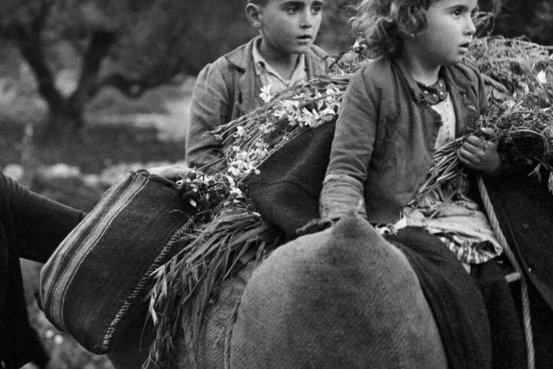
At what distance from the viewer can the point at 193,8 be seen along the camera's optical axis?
664 inches

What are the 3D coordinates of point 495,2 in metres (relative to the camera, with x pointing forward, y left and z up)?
(2.90, -0.71, 0.59)

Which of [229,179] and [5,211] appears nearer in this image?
[229,179]

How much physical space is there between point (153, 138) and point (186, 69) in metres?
3.48

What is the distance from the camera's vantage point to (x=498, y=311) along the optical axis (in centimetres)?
212

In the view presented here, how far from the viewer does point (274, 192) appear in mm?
2294

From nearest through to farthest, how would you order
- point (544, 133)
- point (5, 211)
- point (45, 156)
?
point (544, 133)
point (5, 211)
point (45, 156)

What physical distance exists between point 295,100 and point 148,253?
0.60m

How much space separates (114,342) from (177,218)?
15.8 inches

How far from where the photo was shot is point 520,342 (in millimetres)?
2103

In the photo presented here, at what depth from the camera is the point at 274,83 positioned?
342 cm

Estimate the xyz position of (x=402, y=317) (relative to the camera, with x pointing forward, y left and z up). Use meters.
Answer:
(1.78, -0.25, -0.26)

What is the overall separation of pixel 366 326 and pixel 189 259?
669mm

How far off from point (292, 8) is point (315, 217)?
1.44 m

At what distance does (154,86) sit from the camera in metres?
20.8

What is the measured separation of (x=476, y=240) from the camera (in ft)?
7.23

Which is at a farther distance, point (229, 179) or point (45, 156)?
point (45, 156)

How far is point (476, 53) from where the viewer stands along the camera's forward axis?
275 centimetres

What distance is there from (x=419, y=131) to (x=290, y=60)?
50.8 inches

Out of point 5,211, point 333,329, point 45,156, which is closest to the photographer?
point 333,329

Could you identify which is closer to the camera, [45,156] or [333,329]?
[333,329]

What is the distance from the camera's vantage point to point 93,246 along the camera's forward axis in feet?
8.09

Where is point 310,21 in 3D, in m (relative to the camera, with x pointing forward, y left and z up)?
(3.45, -0.13, 0.63)
